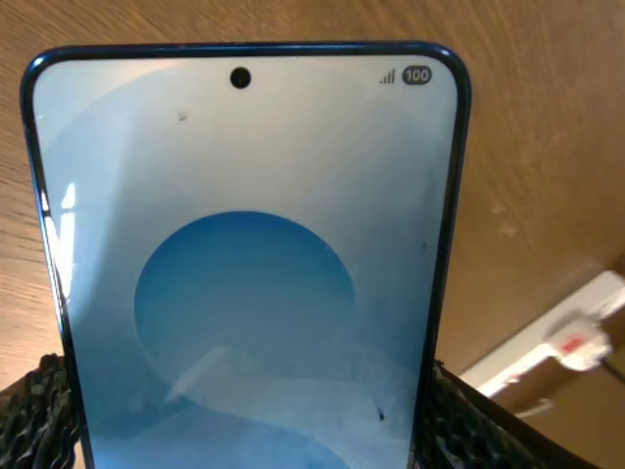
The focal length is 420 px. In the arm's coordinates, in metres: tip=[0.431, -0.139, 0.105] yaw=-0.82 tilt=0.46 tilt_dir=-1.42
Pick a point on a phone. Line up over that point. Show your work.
Phone: pixel (246, 164)
Going straight down, the gripper lands at: (252, 385)
Error right in the image ≈ 0.003 m
Error up in the image ≈ 0.050 m
Image right, in the arm's axes = (cos(yaw), sin(yaw)) = (cos(-0.82), sin(-0.82)) = (0.682, -0.731)
Image up, in the arm's axes = (-sin(yaw), cos(yaw)) = (0.731, 0.682)
Move = error right · image right + error up · image up = 0.003 · (0.682, -0.731) + 0.050 · (0.731, 0.682) = (0.039, 0.032) m
Target = tip + move = (0.431, -0.139) + (0.039, 0.032) = (0.470, -0.107) m
Length of the move = √(0.039² + 0.032²) = 0.050 m
Lined up already (within 0.02 m)? 0.050 ≥ 0.02, so no
